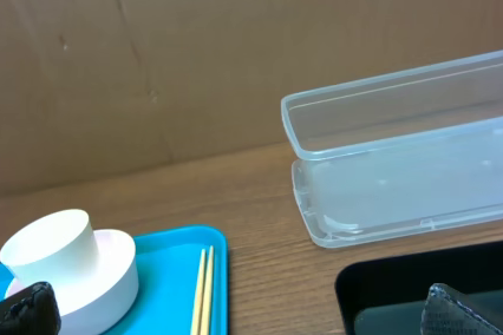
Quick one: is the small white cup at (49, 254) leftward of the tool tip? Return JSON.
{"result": true}
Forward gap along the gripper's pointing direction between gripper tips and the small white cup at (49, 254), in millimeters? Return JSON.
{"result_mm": 179}
